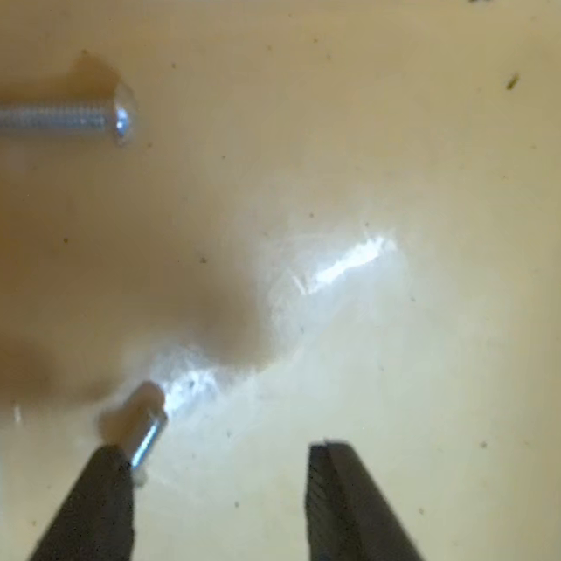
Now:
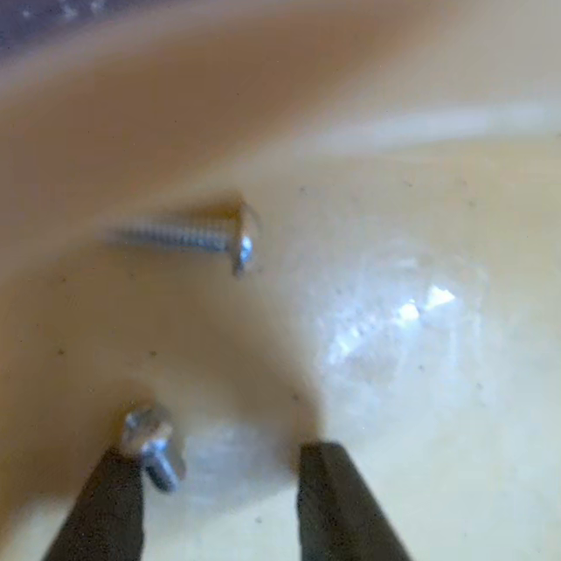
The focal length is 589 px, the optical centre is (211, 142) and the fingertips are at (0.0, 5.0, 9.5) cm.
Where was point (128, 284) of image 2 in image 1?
[32, 177]
